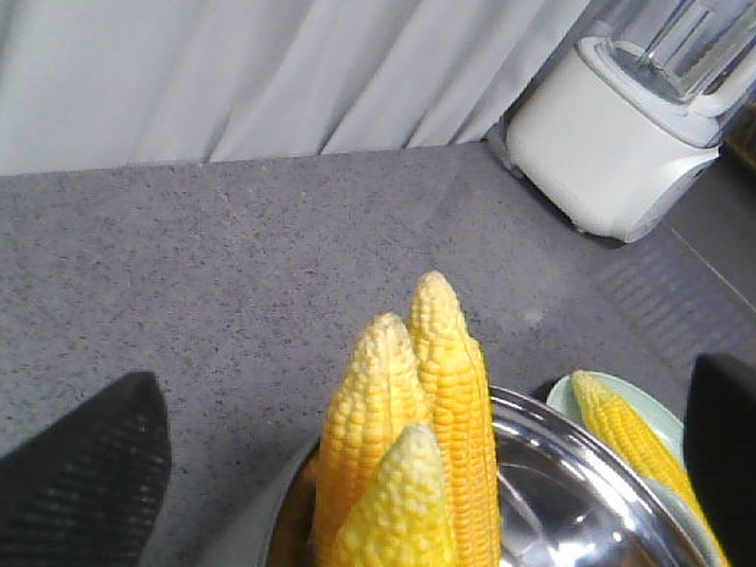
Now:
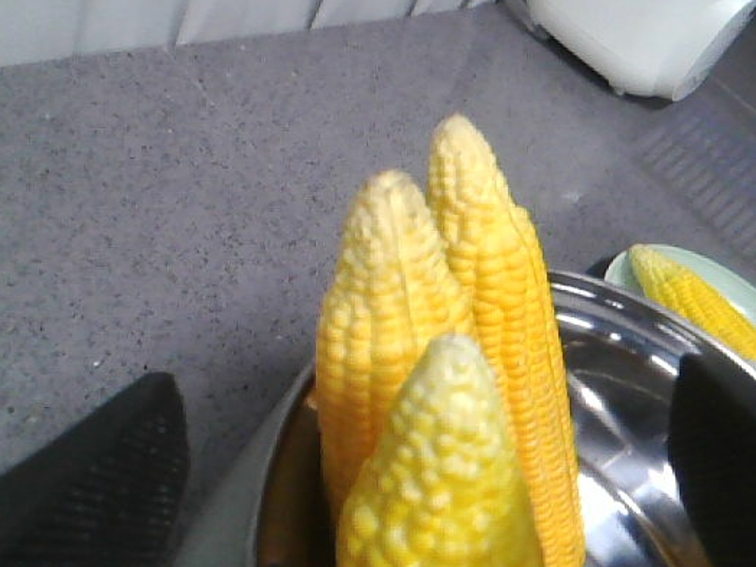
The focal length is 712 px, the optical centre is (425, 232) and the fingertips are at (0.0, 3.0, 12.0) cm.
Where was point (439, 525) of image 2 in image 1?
[398, 544]
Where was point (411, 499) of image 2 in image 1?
[383, 525]
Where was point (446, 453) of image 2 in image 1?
[407, 497]
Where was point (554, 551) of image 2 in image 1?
out of view
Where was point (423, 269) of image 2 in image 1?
[402, 380]
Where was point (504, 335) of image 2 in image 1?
[453, 433]
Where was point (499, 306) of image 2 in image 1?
[451, 411]
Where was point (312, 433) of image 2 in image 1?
[306, 497]
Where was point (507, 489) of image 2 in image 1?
[441, 528]
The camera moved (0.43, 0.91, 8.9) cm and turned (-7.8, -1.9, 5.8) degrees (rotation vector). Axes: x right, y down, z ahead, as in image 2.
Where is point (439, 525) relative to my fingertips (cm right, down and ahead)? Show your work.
Same point in image 1: (398, 544)
Lens distortion: small
Without the rotation = (398, 544) rotated by (7.8, 1.9, -5.8) degrees = (448, 434)
Disparity in y = 434 - 525 = -91 px
Pixels from centre = 434 - 232 = 202 px
Depth = (focal length * move down - pixels from centre * move ahead) / disparity = (712 * 0.91 - 202 * 8.9) / (-91) = (647.92 - 1797.8) / (-91) = -1149.88 / (-91) = 12.6 cm
Right of the camera = (x - centre x) * depth / focal length = (439 - 425) * 12.6 / 712 = 0.2 cm
Down from the camera = (y - centre y) * depth / focal length = (525 - 232) * 12.6 / 712 = 5.2 cm
From the fingertips = (right, down, depth) - fingertips = (0.2, 5.2, 12.6) - (0.0, 3.0, 12.0) = (0.2, 2.2, 0.6) cm
Between the fingers? no
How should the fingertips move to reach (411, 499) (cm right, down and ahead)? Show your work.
Same point in image 1: (383, 525)
Lens distortion: small
Without the rotation = (383, 525) rotated by (7.8, 1.9, -5.8) degrees = (432, 418)
Disparity in y = 418 - 499 = -81 px
Pixels from centre = 418 - 232 = 186 px
Depth = (focal length * move down - pixels from centre * move ahead) / disparity = (712 * 0.91 - 186 * 8.9) / (-81) = (647.92 - 1655.4) / (-81) = -1007.48 / (-81) = 12.4 cm
Right of the camera = (x - centre x) * depth / focal length = (411 - 425) * 12.4 / 712 = -0.2 cm
Down from the camera = (y - centre y) * depth / focal length = (499 - 232) * 12.4 / 712 = 4.7 cm
From the fingertips = (right, down, depth) - fingertips = (-0.2, 4.7, 12.4) - (0.0, 3.0, 12.0) = (-0.2, 1.7, 0.4) cm
Between the fingers? maybe
